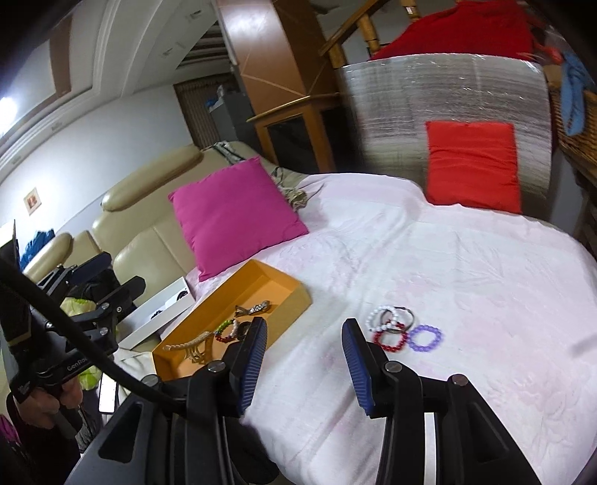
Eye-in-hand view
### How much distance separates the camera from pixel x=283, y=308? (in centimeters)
About 42.0 cm from the camera.

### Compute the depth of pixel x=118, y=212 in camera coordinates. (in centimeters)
It's about 70.8 cm away.

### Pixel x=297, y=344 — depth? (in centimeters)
Depth: 40.7 cm.

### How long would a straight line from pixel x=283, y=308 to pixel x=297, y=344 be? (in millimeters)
Approximately 72 mm.

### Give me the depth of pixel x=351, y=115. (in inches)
37.9 in.

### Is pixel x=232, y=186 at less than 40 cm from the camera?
Nope

